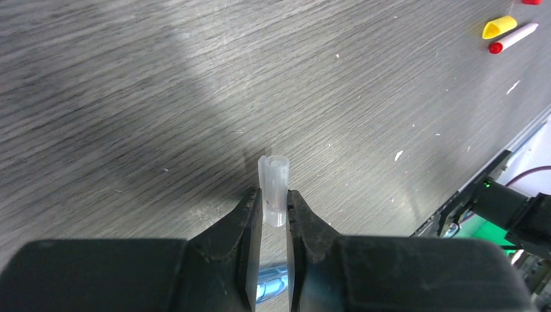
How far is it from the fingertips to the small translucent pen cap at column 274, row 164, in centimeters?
About 2.1 centimeters.
